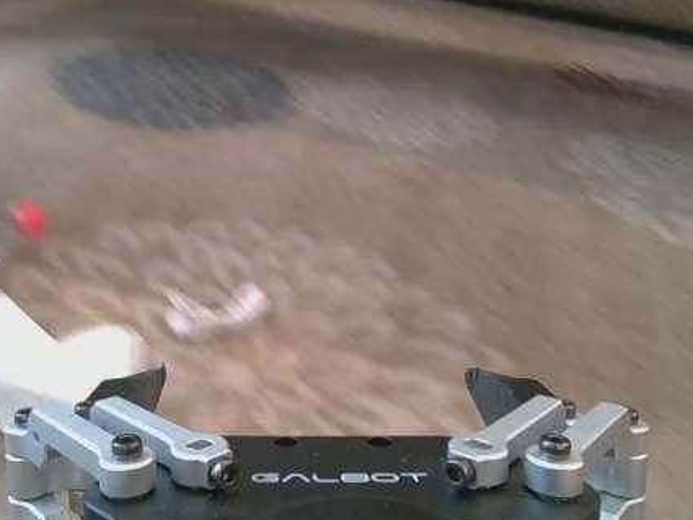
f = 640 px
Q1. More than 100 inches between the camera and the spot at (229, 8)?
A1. No

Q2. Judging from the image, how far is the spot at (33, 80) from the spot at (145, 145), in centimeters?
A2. 26.4 centimeters

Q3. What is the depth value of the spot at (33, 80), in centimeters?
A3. 87.5 centimeters

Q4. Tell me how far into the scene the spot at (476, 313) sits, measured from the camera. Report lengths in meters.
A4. 0.597 meters

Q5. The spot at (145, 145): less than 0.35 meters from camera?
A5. No

